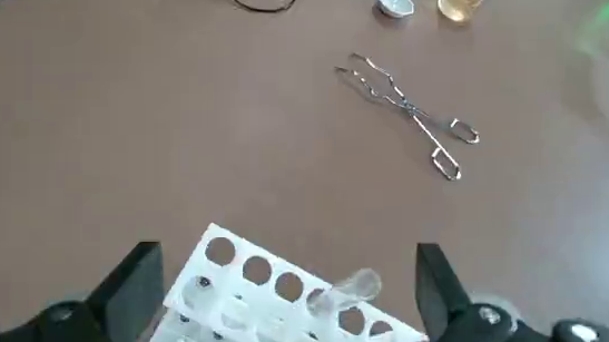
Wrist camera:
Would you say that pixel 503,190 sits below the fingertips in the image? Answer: no
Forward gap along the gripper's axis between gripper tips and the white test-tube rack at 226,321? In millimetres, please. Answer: 143 millimetres
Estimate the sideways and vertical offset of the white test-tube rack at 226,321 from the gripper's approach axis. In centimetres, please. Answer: left by 6.0 centimetres, down by 12.3 centimetres
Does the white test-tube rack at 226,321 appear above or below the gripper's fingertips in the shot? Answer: below
